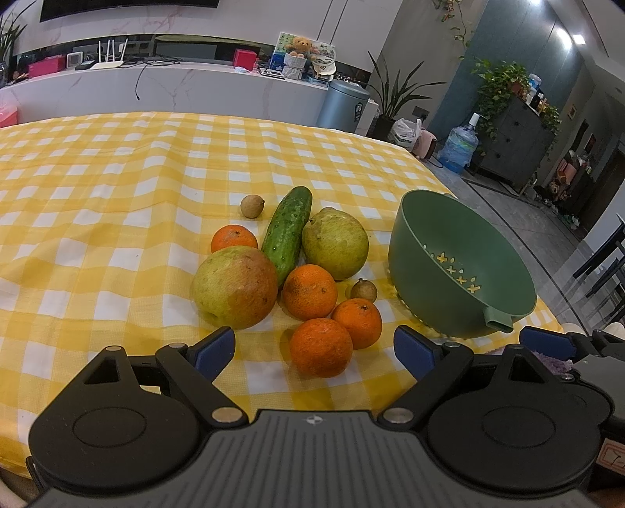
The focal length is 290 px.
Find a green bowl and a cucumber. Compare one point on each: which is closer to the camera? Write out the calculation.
Green bowl: pixel (441, 253), depth ≈ 39.0 cm
Cucumber: pixel (283, 238), depth ≈ 26.5 cm
Compare the depths: 26.5 < 39.0
Closer: cucumber
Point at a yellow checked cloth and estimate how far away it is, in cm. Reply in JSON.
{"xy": [113, 207], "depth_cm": 26.6}
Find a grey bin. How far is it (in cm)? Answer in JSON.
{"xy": [346, 99], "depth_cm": 146.2}
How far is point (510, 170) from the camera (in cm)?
253.5
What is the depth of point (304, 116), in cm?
165.4
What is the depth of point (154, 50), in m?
1.25
